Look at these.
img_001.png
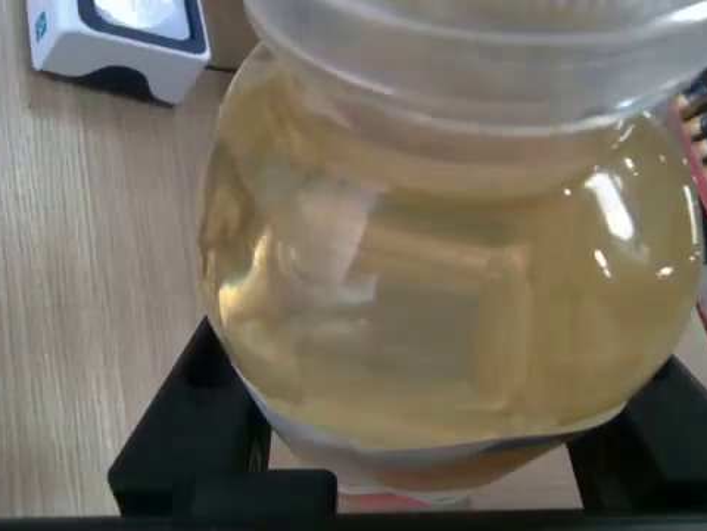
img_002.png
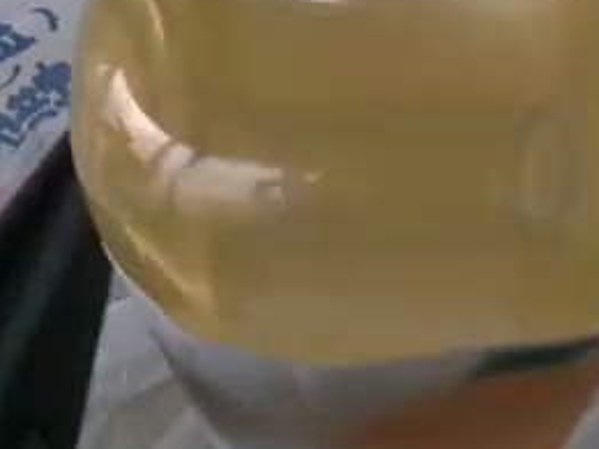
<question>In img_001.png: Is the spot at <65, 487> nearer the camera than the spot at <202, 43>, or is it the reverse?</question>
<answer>I'd say the spot at <65, 487>.</answer>
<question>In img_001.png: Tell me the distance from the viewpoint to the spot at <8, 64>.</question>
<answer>Roughly 0.345 metres.</answer>
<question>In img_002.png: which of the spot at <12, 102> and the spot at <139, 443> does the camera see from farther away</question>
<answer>That's the spot at <12, 102>.</answer>
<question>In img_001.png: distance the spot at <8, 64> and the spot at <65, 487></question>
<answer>0.293 metres</answer>
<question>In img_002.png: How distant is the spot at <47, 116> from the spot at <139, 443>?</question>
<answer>approx 0.105 metres</answer>
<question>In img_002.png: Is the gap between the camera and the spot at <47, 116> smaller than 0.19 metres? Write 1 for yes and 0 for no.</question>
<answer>0</answer>
